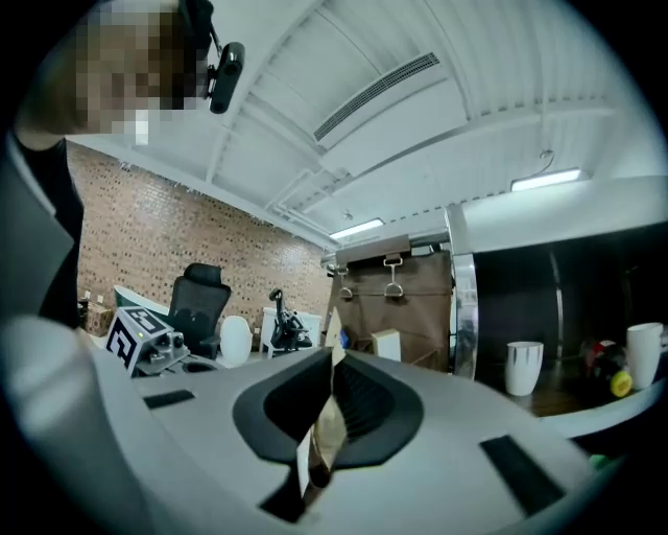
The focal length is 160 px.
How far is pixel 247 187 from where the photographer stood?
2.309m

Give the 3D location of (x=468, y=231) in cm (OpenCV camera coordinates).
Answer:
(17.8, -4.6, 17.1)

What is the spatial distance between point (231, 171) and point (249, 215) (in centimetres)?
80.4

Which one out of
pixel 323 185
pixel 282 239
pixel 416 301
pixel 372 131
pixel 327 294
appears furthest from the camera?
pixel 327 294

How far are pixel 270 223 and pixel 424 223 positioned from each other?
2785mm

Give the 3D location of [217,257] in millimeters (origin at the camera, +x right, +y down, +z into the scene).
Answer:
(-1798, -134, 2118)

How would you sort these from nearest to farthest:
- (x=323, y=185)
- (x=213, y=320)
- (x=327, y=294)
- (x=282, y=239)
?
(x=213, y=320), (x=323, y=185), (x=282, y=239), (x=327, y=294)

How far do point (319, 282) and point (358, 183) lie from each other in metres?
2.143

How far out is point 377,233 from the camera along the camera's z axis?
311.6cm

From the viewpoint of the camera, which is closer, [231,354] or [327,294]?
[231,354]

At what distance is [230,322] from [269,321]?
23.95 inches

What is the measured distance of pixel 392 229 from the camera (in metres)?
2.921

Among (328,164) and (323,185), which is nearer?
(328,164)

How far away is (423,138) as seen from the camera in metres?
1.199

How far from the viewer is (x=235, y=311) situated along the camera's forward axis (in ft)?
7.260

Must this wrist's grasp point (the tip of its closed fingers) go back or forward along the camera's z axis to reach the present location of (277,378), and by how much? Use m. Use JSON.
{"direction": "back", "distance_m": 0.047}

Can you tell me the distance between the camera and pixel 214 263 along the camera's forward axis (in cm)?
207.8

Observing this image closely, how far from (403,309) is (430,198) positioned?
8.849 ft

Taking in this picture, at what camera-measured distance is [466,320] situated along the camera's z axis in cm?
15.1

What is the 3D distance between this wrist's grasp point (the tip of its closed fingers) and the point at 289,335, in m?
2.079

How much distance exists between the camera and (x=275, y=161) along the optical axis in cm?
186.6

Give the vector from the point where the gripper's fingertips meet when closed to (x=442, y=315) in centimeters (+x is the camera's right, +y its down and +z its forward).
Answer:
(15.9, 1.6, 8.7)

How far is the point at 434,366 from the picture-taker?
0.577 feet

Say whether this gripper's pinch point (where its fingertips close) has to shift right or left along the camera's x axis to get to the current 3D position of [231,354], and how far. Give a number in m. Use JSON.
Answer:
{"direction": "left", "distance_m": 1.368}

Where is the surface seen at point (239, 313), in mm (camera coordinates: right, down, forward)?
(-1511, 763, 2252)

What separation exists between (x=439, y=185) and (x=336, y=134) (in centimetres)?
165.1
